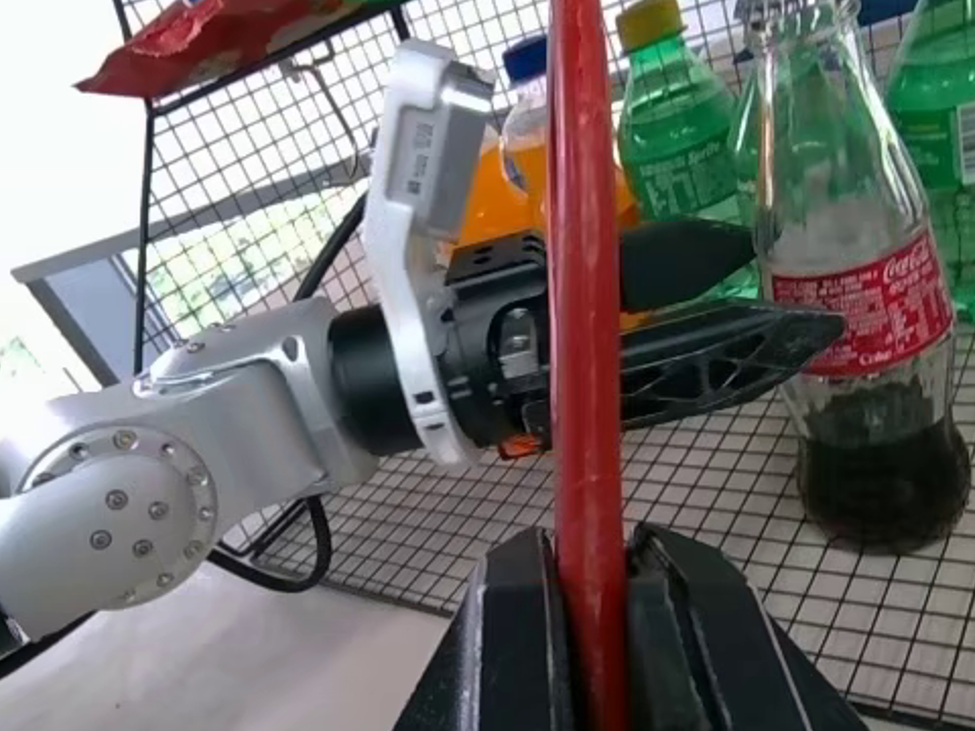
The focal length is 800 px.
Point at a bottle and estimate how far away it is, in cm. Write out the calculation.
Position in the image: (846, 238)
Endpoints: (765, 284), (935, 253)
Size in the image = sqrt((935 - 765)^2 + (284 - 253)^2) = 173 px
Physical size: about 4.7 cm
Depth = focal length * physical size / size in the image = 800 * 4.7 / 173 = 21.7 cm
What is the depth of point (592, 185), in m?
0.08
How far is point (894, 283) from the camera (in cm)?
22.1
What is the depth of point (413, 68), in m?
0.19
